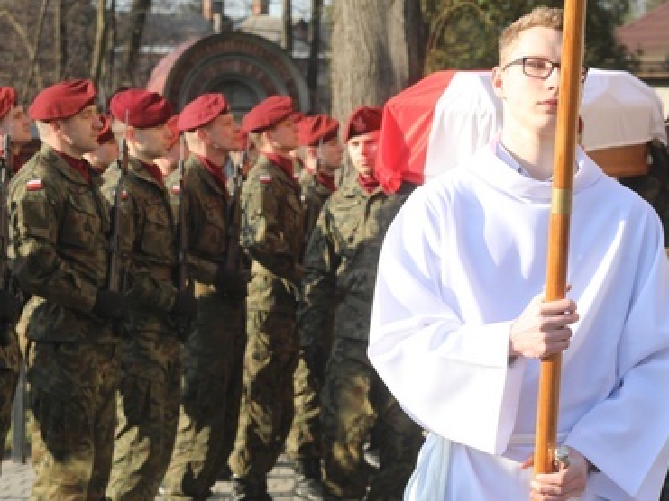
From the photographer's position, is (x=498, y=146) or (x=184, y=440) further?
(x=184, y=440)

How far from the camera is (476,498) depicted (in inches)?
173

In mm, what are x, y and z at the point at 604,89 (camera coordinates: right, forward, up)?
(1357, 9437, 810)

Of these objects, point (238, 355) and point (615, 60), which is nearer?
point (238, 355)

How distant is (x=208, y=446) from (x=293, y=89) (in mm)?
12789

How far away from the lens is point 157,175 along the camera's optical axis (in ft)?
29.4

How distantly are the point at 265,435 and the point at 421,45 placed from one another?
14.1ft

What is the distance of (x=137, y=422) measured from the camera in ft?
28.4

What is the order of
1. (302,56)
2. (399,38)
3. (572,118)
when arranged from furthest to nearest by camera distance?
1. (302,56)
2. (399,38)
3. (572,118)

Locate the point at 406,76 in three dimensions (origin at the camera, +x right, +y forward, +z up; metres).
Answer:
(0.51, 13.45, 1.24)

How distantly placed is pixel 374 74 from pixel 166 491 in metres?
4.68

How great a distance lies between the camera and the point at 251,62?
70.1ft

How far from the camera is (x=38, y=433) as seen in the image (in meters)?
7.92

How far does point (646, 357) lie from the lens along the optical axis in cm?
443

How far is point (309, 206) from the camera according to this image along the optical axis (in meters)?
11.8

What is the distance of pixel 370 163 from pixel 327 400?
1.21m

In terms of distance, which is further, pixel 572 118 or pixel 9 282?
pixel 9 282

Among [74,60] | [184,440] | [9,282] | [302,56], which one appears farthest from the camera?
[302,56]

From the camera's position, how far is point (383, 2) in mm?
13325

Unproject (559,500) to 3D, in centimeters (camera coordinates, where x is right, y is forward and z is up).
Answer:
(51, 423, -56)

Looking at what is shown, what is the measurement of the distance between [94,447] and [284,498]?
3295mm

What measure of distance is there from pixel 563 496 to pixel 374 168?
16.6ft

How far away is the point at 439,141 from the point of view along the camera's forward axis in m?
8.29
